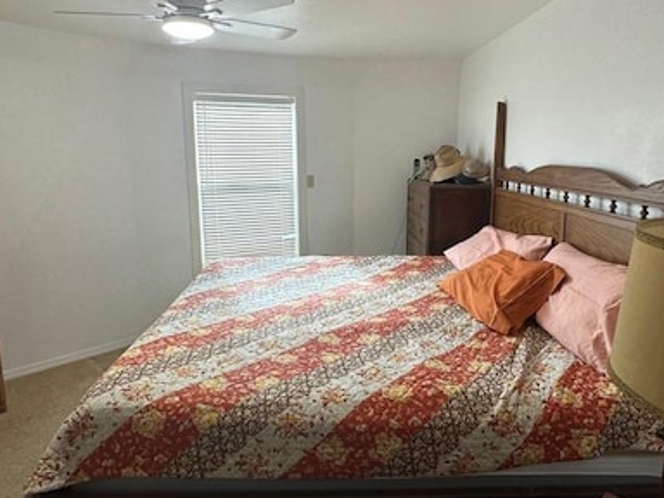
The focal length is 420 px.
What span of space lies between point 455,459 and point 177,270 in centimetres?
293

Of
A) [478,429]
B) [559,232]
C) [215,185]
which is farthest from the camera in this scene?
[215,185]

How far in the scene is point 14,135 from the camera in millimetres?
2771

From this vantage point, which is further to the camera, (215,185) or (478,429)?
(215,185)

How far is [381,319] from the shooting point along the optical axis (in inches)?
81.8

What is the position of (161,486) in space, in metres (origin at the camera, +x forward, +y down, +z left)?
(1.40, 0.74, 0.54)

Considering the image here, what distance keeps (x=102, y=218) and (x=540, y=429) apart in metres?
3.17

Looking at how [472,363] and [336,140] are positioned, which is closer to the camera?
[472,363]

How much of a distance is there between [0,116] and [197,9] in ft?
5.94

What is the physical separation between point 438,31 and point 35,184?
3.06 m

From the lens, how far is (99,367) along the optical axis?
3.17m

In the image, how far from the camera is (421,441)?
137 cm

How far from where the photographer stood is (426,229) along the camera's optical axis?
11.1 feet

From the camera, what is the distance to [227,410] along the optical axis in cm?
138

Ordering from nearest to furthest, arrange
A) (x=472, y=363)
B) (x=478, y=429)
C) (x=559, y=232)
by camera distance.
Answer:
(x=478, y=429)
(x=472, y=363)
(x=559, y=232)

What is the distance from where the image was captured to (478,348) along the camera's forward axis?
1.76m

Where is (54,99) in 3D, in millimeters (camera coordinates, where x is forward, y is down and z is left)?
(2881, -1058, 1941)

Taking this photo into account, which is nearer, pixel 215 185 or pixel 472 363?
pixel 472 363

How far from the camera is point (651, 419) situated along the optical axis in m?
1.39

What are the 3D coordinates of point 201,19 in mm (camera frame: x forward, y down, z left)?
(1813, -1030, 583)

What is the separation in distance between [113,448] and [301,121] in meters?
3.03

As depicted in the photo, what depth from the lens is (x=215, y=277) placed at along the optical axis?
8.96ft

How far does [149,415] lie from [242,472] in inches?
13.4
